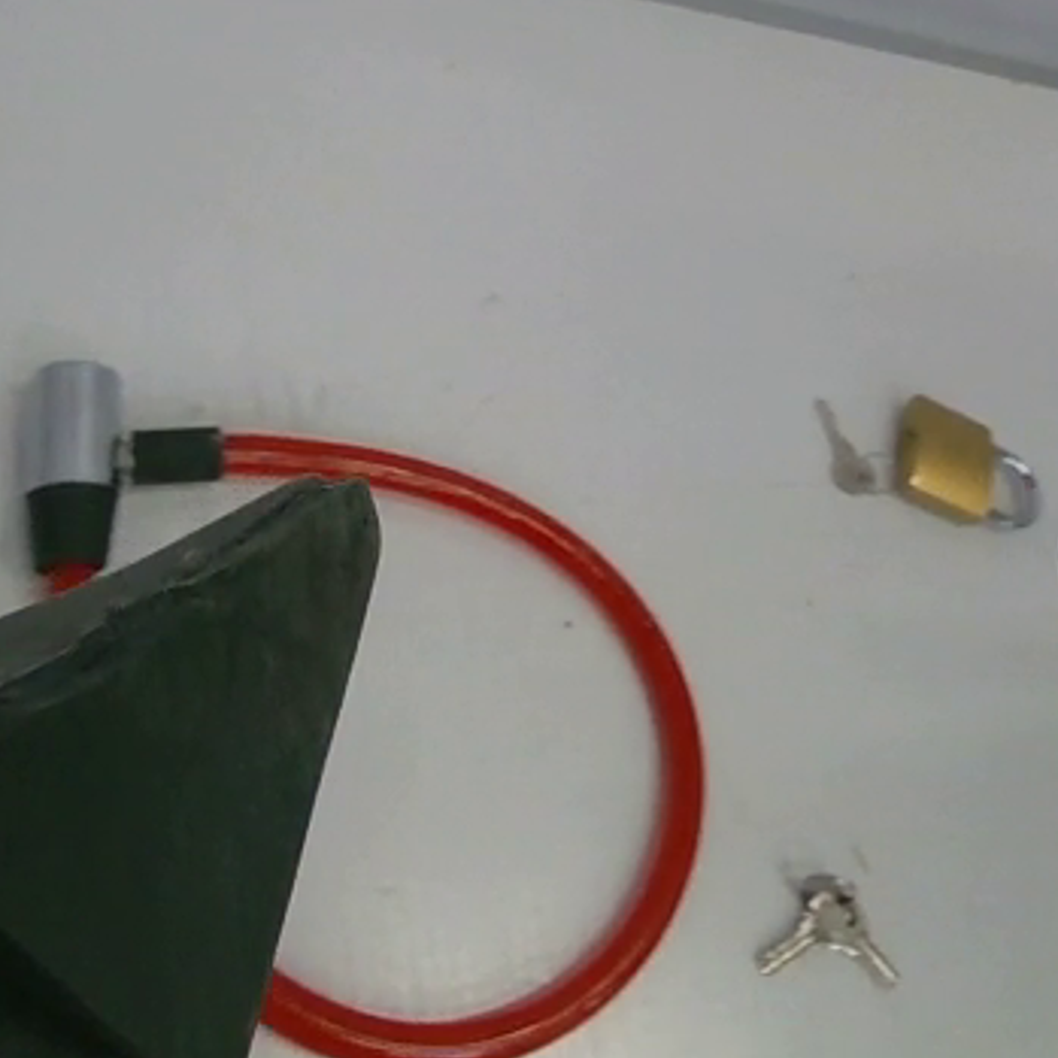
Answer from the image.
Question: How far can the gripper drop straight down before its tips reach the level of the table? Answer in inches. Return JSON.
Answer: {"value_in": 9.8}

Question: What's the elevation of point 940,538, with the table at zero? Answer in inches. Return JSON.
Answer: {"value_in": 0.0}

